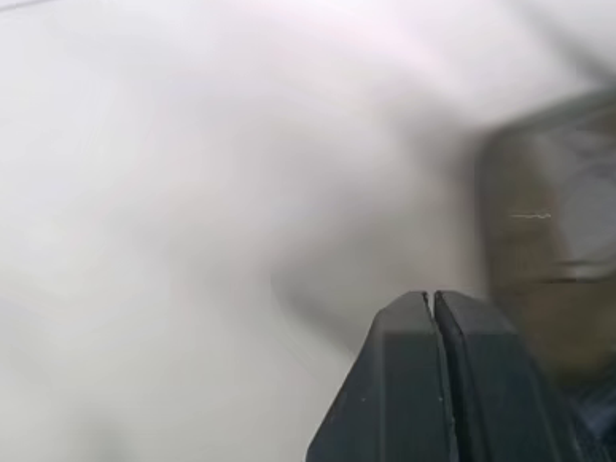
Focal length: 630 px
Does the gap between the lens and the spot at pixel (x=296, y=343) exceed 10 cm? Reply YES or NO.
YES
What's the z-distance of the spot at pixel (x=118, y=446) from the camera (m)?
0.161 m, roughly.
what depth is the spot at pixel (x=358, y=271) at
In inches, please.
7.9 in from the camera.
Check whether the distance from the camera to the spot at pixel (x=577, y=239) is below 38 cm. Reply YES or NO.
YES
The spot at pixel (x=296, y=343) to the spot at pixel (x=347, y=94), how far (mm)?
Somewhere around 108 mm.
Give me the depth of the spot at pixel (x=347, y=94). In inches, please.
Close to 9.8 in.
